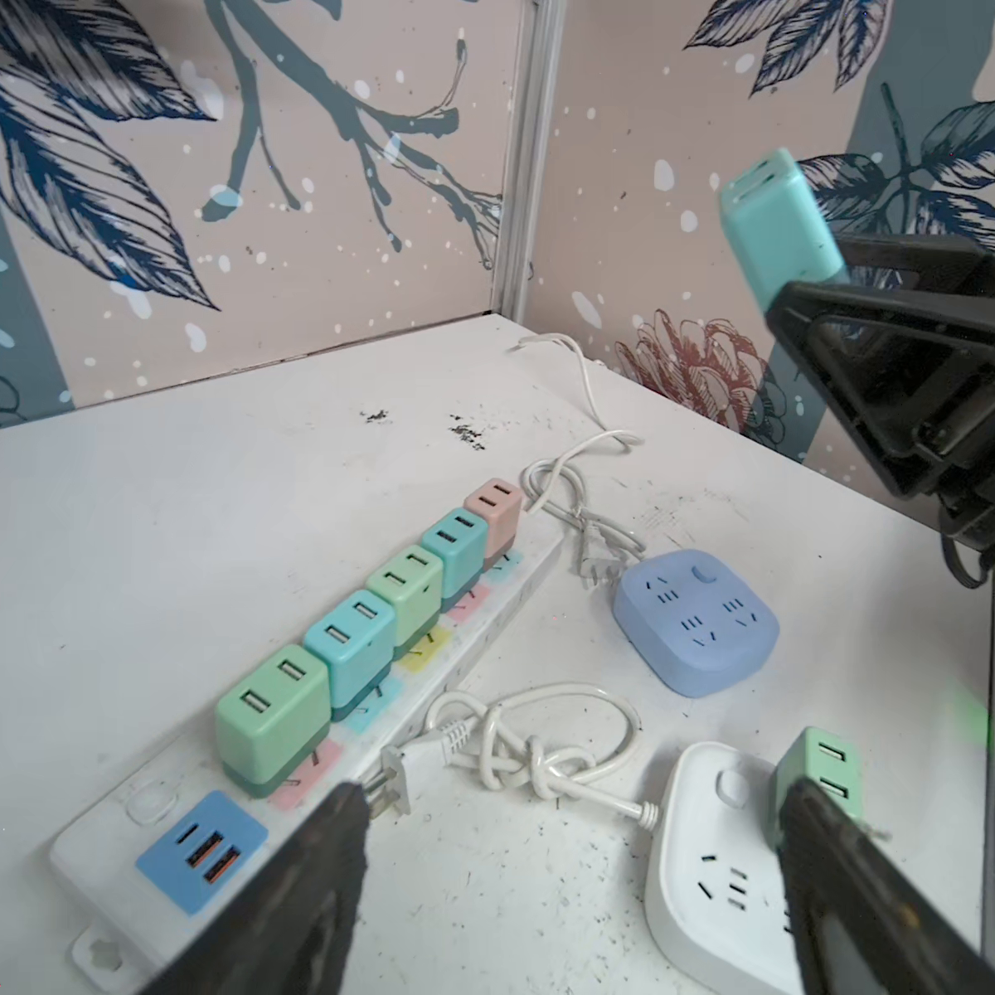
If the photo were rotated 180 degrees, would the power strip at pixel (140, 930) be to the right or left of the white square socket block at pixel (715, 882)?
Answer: right
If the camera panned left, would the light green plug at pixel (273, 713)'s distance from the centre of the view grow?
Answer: no
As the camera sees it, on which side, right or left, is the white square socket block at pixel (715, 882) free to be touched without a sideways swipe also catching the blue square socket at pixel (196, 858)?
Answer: right
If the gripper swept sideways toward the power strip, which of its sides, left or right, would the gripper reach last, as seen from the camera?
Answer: left
